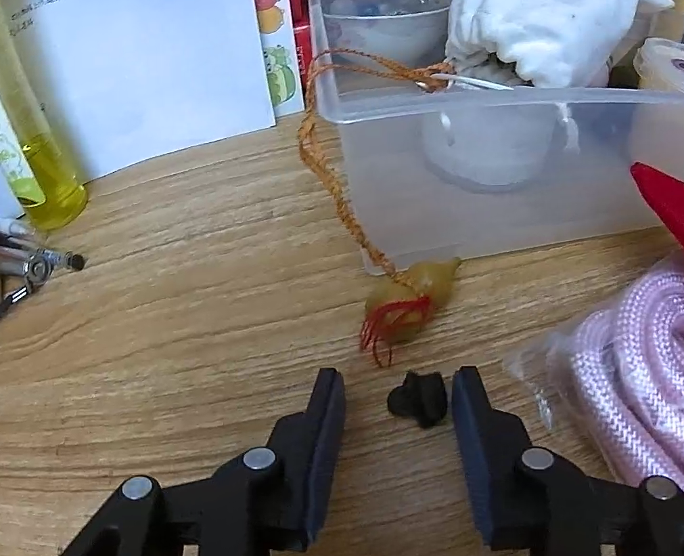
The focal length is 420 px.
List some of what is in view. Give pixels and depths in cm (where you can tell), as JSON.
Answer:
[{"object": "orange cord", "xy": [343, 209]}, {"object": "yellow-green bottle", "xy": [1, 74]}, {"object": "white cloth pouch", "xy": [536, 19], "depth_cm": 12.6}, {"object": "clear plastic bin", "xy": [570, 155]}]

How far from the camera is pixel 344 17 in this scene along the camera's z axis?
0.697 ft

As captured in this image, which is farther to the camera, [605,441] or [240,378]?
[240,378]

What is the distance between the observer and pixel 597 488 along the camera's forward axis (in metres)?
0.064

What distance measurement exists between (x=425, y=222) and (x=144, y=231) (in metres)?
0.140

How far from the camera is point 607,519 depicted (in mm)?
56

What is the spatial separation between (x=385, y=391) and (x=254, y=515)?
70 mm

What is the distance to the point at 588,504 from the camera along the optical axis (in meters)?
0.057

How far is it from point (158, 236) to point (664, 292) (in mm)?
213

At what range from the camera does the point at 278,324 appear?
15.1 centimetres

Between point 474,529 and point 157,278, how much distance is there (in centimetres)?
15.6

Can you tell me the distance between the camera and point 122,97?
0.203 metres

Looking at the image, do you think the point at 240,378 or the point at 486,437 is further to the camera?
the point at 240,378

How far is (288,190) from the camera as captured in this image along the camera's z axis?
198 mm

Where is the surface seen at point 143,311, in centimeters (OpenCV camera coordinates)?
(-8.5, 1.4, 16.2)

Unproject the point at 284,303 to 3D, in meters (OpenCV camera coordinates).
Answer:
(-0.022, 0.009, 0.156)

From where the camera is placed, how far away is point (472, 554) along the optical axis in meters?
0.093

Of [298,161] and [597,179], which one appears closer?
[597,179]
